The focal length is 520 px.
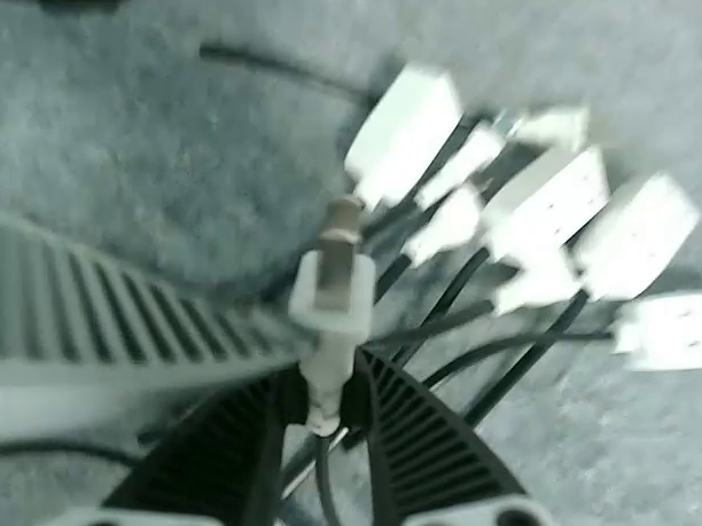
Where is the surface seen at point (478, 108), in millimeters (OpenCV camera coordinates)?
(56, -68, 226)

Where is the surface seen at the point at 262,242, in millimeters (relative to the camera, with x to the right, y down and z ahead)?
(-34, -8, 202)

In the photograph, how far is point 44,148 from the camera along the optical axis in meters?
0.201

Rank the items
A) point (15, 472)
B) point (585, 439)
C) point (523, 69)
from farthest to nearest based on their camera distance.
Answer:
point (523, 69), point (585, 439), point (15, 472)

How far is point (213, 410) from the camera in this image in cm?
10.1

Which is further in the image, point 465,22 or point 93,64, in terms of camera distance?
point 465,22

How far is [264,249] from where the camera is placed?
20.1 cm

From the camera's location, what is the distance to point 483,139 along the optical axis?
20.7 cm

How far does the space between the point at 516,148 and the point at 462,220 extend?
5.0cm

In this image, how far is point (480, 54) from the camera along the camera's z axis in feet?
0.762

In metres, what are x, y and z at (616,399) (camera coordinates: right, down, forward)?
(0.107, 0.055, 0.207)

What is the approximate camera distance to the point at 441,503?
0.081 metres

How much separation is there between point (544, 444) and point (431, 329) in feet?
0.210

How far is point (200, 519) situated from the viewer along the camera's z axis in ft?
0.252

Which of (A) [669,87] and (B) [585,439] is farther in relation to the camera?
(A) [669,87]

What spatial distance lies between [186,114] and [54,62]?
5.4cm

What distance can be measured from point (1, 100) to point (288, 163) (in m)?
0.112

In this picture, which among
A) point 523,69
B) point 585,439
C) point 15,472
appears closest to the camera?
point 15,472

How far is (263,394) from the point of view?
10.8cm

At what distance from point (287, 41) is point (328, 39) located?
1.8 cm

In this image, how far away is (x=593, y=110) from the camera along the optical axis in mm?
234

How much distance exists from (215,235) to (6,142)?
86mm
